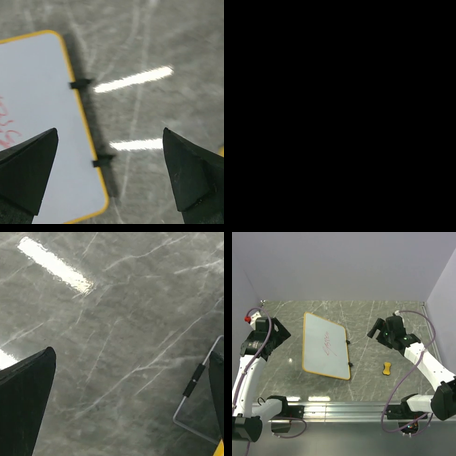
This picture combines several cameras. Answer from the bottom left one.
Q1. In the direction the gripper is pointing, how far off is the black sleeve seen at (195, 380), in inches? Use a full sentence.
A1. In the gripper's forward direction, the gap from the tips to the black sleeve seen at (195, 380) measures 4.5 inches.

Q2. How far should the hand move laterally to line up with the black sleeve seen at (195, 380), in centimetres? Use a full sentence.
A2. Compared with the fingertips, the black sleeve seen at (195, 380) sits off to the side by 8.6 centimetres to the right.

